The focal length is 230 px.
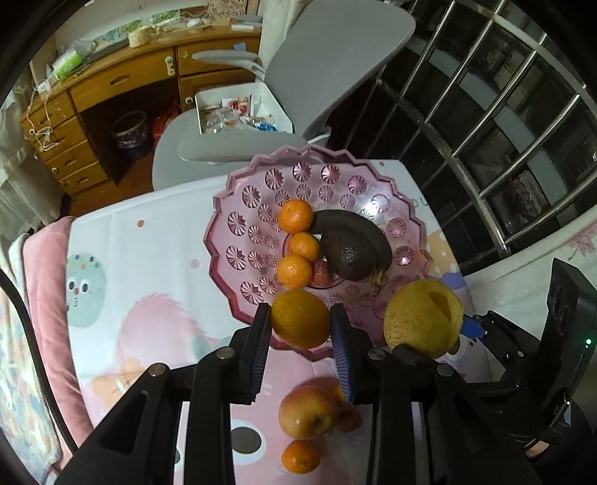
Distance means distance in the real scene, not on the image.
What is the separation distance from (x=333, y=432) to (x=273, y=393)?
96 millimetres

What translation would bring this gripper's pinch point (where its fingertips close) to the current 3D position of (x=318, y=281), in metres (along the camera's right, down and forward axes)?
(0.025, -0.001, 0.141)

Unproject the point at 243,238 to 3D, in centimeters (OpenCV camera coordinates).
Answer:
(-6.2, -1.7, 26.3)

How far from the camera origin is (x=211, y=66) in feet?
2.085

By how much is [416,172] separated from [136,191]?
1271mm

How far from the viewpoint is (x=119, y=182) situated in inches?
38.50

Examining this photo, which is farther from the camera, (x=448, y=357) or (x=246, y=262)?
(x=448, y=357)

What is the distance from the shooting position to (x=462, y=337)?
0.303 metres

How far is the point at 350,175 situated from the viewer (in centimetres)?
31.5

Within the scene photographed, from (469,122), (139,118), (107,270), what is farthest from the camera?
(139,118)

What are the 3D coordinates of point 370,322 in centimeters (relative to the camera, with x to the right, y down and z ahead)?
(8.2, 7.8, 24.0)

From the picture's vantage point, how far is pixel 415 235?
282 mm

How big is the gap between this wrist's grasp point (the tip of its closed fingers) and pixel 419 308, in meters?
0.085

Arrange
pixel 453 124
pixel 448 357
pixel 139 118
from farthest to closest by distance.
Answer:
pixel 139 118 > pixel 453 124 > pixel 448 357

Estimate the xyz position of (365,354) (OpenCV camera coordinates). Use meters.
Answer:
(0.025, 0.038, 0.078)

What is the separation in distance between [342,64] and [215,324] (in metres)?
0.513

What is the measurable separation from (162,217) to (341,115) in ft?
2.487

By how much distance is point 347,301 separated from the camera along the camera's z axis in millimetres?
278

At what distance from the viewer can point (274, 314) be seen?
110 mm

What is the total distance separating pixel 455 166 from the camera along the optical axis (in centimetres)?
40.9

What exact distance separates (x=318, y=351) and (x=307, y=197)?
0.211 m

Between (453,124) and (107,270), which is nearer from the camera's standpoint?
(107,270)

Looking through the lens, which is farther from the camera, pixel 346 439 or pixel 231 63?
pixel 231 63

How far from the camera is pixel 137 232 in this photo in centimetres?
27.1

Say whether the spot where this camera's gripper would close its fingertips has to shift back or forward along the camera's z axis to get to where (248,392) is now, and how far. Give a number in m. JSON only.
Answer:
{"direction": "back", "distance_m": 0.065}

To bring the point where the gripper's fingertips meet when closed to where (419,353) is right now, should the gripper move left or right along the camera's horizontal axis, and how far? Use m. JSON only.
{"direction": "right", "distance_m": 0.083}

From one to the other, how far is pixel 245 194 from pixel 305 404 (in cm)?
24.2
